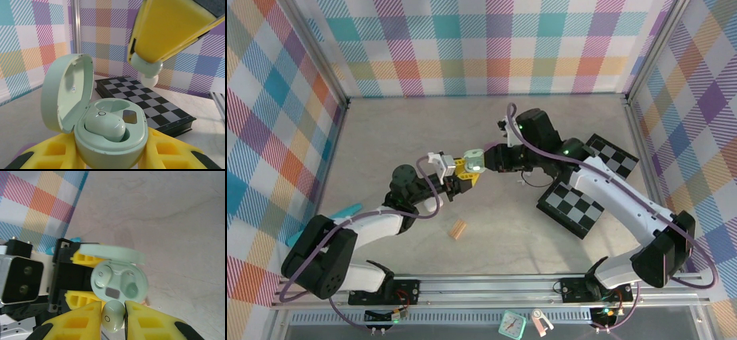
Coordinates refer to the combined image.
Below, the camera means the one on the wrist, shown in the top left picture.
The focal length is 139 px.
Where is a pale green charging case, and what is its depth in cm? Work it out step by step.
Location: (112, 140)
Edges: (47, 70), (137, 161)
Size in the image = sqrt((137 - 47)^2 + (161 - 70)^2) = 128 px
Physical size ≈ 5.8 cm
Distance = focal length * physical size / size in the image = 139 * 5.8 / 128 = 6.3 cm
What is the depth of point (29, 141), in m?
0.345
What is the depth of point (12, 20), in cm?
48.7
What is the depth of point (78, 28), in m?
0.783
